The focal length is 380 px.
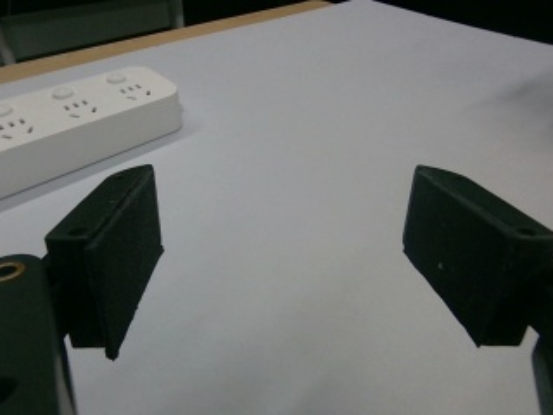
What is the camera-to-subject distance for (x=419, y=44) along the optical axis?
1.629ft

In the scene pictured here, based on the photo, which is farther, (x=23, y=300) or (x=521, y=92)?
(x=521, y=92)

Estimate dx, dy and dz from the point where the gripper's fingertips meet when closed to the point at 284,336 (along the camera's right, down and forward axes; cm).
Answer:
(0.4, 6.3, 6.4)

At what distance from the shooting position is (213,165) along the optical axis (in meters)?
0.268

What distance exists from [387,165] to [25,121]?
25.1 cm

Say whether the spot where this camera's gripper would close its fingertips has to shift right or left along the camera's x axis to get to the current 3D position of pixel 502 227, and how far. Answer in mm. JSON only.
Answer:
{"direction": "right", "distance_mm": 46}

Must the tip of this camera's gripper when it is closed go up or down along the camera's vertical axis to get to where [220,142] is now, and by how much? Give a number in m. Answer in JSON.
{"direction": "up", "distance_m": 0.046}

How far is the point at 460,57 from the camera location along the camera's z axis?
0.462 m

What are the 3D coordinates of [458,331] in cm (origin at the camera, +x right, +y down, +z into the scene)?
(8.5, 5.8, 18.0)

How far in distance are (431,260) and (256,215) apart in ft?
0.467

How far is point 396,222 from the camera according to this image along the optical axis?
0.771ft

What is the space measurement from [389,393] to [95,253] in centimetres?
13.6

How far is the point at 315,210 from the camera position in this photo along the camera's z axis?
23.9cm

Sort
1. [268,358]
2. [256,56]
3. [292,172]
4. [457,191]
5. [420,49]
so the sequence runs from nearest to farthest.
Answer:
[457,191] → [268,358] → [292,172] → [256,56] → [420,49]

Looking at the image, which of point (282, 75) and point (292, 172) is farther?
point (282, 75)

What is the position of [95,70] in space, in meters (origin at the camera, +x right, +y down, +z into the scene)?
(-0.185, -0.140, 0.372)

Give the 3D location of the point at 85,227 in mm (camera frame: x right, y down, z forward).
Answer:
(-38, 4, 73)

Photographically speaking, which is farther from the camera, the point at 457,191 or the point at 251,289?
the point at 251,289

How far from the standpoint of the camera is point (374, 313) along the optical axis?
0.184 metres

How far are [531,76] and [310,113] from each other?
27.6 centimetres

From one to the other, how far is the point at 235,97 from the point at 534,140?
10.19 inches

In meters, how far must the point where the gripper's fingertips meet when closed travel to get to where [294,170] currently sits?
0.164

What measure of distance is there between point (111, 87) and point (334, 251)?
0.204m

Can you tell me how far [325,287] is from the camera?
0.194m

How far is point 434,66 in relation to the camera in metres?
0.439

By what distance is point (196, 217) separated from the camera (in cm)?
22.7

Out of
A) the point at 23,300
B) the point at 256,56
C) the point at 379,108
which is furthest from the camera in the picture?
the point at 256,56
